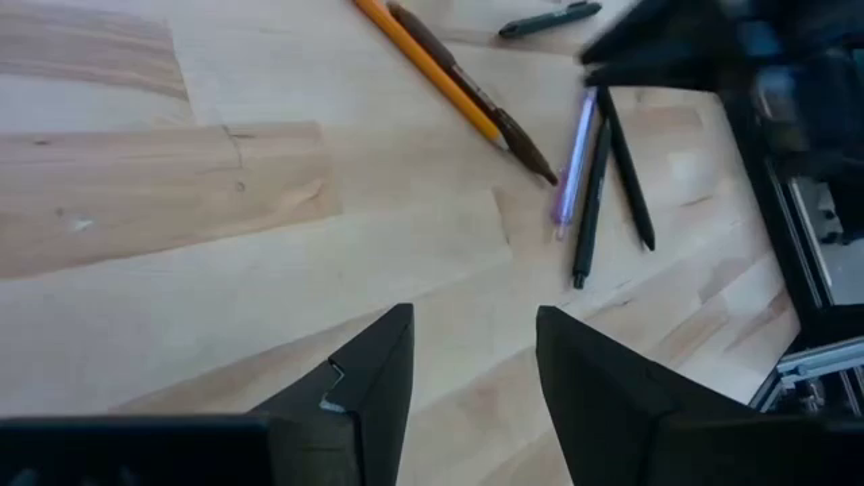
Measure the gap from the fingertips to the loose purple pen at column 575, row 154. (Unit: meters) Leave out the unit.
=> 0.228
